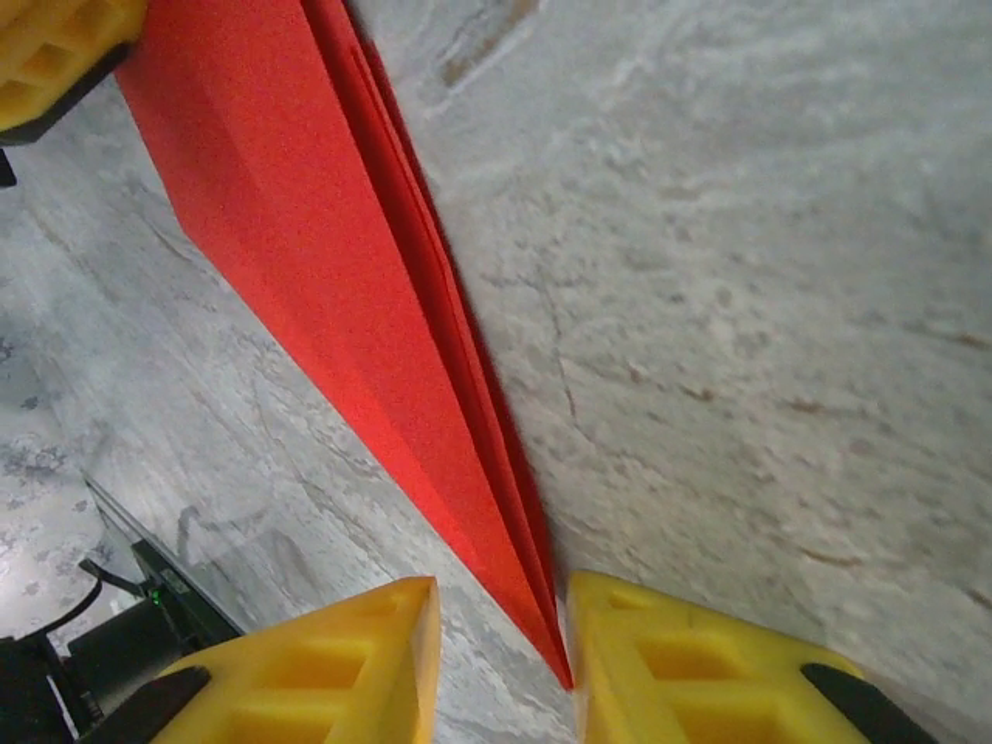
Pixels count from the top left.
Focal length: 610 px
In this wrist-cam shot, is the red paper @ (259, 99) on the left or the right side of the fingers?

left

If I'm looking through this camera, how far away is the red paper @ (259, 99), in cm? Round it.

around 10 cm

